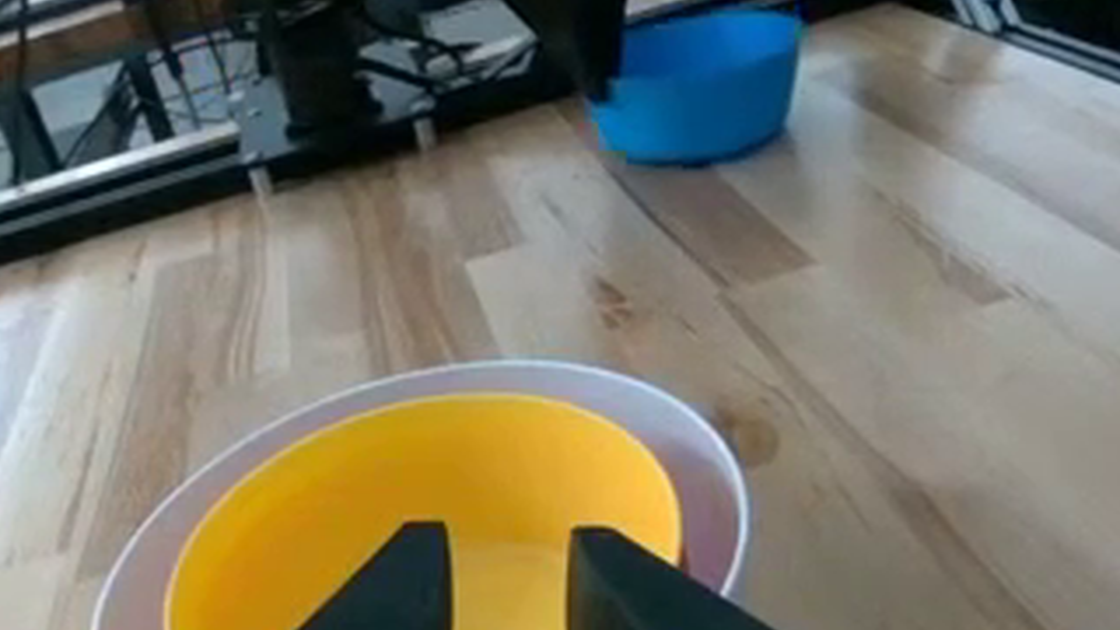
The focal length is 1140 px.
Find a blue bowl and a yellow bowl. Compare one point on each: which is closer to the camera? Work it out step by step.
Blue bowl: pixel (694, 110), depth ~ 55.4 cm
Yellow bowl: pixel (498, 463), depth ~ 30.6 cm
Compare the depths: 30.6 < 55.4
Closer: yellow bowl
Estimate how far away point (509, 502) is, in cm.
31.0
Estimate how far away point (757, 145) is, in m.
0.565
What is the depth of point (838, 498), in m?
0.328
